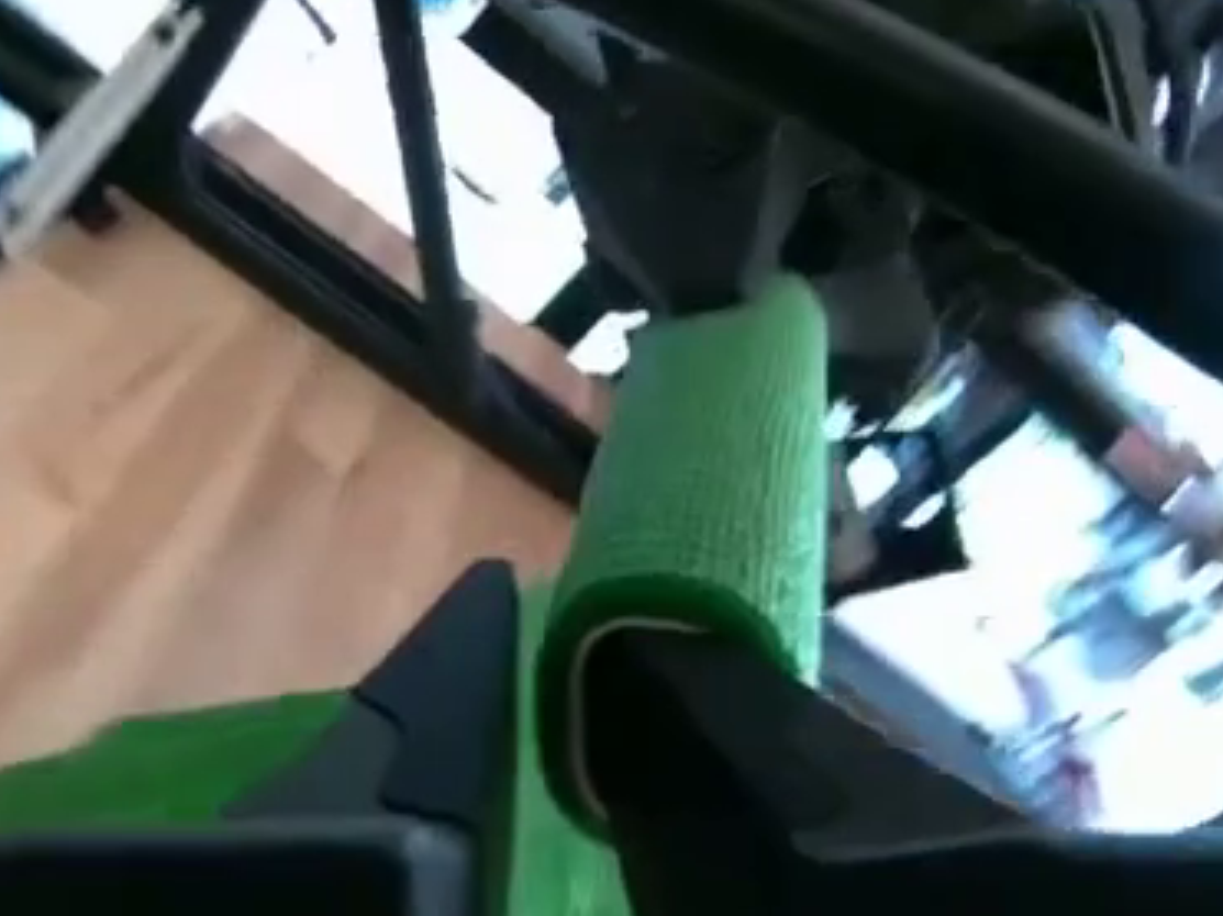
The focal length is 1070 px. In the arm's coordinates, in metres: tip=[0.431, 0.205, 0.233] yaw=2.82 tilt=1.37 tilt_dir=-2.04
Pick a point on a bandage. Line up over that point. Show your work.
Bandage: pixel (684, 538)
Spot straight below the gripper: below the image
Offset right in the image: about -0.003 m
Offset up in the image: about -0.012 m, ignoring height (the point only appears above the landing spot because of the viewpoint)
Image right, in the arm's axes = (cos(yaw), sin(yaw)) = (cos(2.82), sin(2.82)) = (-0.949, 0.316)
Image up, in the arm's axes = (-sin(yaw), cos(yaw)) = (-0.316, -0.949)
Move = offset right * image right + offset up * image up = -0.003 * (-0.949, 0.316) + (-0.012) * (-0.316, -0.949) = (0.007, 0.010) m
Goal = tip + move = (0.431, 0.205) + (0.007, 0.010) = (0.438, 0.215) m
Distance to move = sqrt(0.007^2 + 0.010^2) = 0.012 m
Lined up before moving (within 0.02 m)? 0.012 < 0.02, so yes
